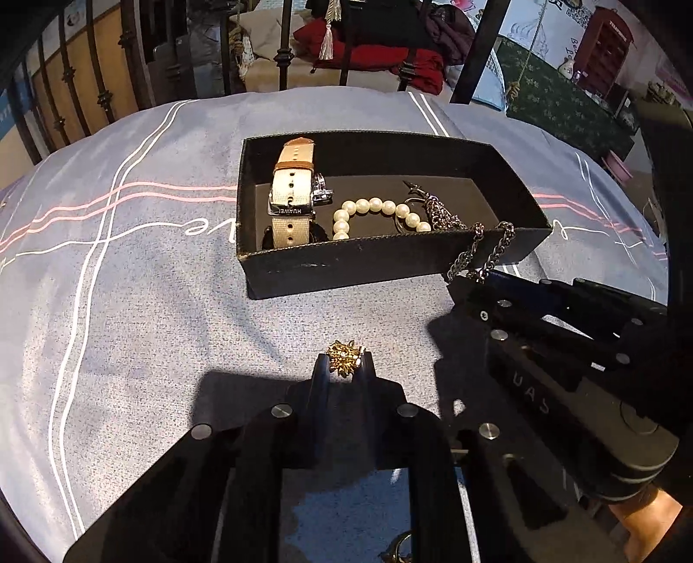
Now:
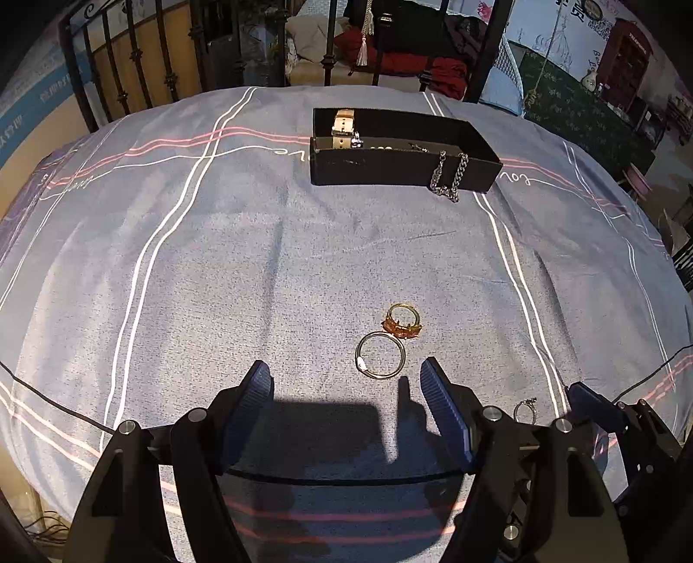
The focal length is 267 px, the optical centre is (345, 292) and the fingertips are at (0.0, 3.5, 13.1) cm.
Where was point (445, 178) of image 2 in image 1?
[474, 261]
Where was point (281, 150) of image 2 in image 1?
[198, 222]
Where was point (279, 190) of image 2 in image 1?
[192, 323]
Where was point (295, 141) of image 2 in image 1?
[221, 198]
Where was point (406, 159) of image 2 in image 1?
[414, 243]
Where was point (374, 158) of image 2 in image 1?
[355, 252]
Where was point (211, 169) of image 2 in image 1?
[103, 269]
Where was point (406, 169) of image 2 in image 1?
[411, 256]
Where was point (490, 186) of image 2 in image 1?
[528, 254]
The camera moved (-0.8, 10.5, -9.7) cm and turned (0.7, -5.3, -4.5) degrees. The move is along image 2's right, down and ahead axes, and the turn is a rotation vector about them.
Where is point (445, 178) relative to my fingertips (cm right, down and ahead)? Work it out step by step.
Match in image 1: (474, 261)
Lens distortion: too large to triangulate
Depth: about 24.2 cm
Right of the camera: about 10.2 cm
Down from the camera: about -11.7 cm
Offset = (right, down, depth) - fingertips = (10.2, -11.7, 24.2) - (0.0, 3.5, 13.1) = (10.2, -15.2, 11.1) cm
Is that point where the fingertips would close? no
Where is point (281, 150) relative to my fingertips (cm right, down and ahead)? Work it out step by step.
Match in image 1: (198, 222)
Lens distortion: too large to triangulate
Depth: about 25.7 cm
Right of the camera: about -7.1 cm
Down from the camera: about -15.6 cm
Offset = (right, down, depth) - fingertips = (-7.1, -15.6, 25.7) - (0.0, 3.5, 13.1) = (-7.1, -19.1, 12.6) cm
Is that point where the fingertips would close? no
